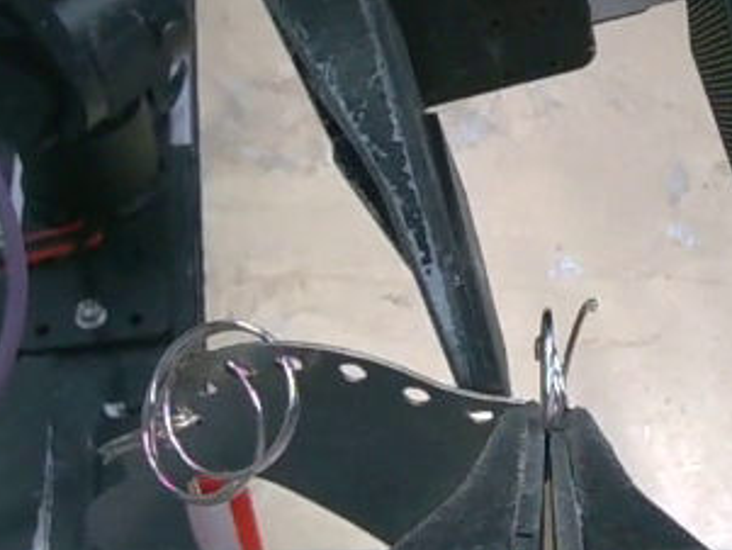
Please report the distance between the lens and pixel (295, 288). Use m. Roughly is fine. Leave out the unit.
0.54
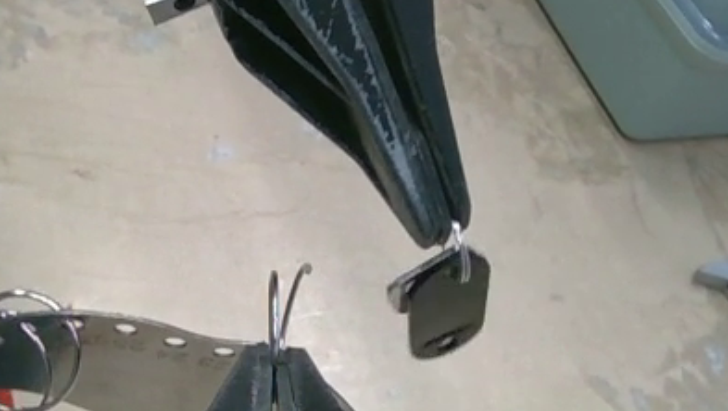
Please report the distance between the lens and pixel (212, 291). Use m. Roughly is fine. Leave out the unit.
0.46
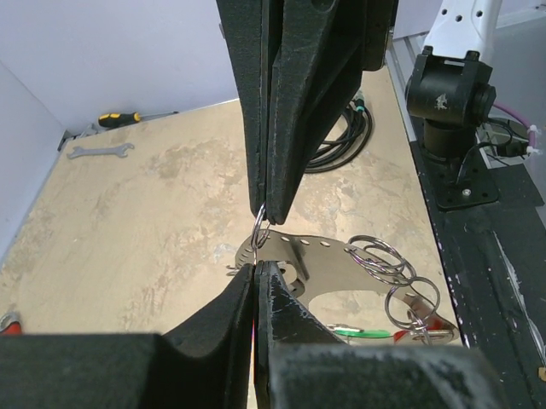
Please report the distance between the lens and pixel (146, 316). Use m. Roughly is fine. Leave out the unit.
0.49
